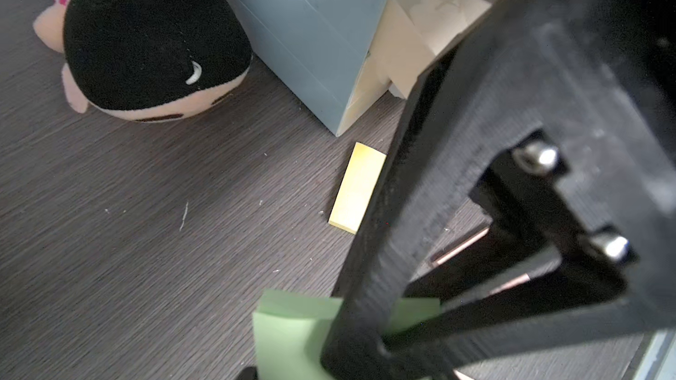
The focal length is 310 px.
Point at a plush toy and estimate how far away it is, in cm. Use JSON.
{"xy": [144, 28], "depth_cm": 18.5}
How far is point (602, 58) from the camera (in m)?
0.045
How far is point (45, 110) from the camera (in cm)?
25.1
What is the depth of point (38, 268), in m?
0.223
